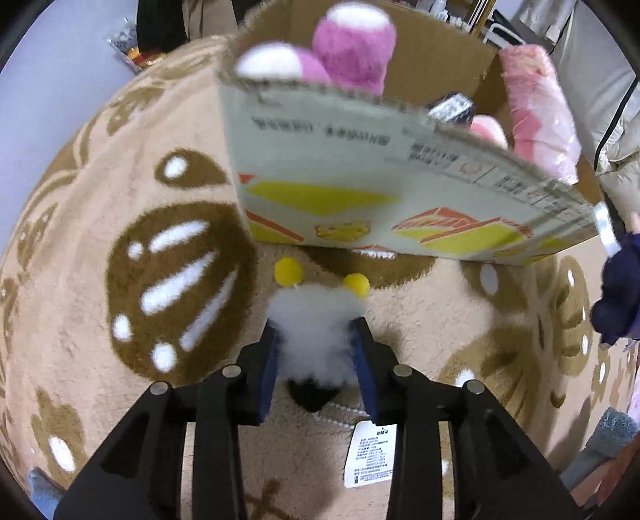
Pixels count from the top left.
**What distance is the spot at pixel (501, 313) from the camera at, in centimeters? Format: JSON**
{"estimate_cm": 15.8}

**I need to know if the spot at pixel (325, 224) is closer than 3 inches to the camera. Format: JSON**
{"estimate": false}

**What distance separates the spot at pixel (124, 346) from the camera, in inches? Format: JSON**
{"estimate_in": 4.5}

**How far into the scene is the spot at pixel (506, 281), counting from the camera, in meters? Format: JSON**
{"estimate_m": 0.167}

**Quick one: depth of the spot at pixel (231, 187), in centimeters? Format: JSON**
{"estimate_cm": 15.2}

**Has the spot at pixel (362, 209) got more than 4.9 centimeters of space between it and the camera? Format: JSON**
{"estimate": true}

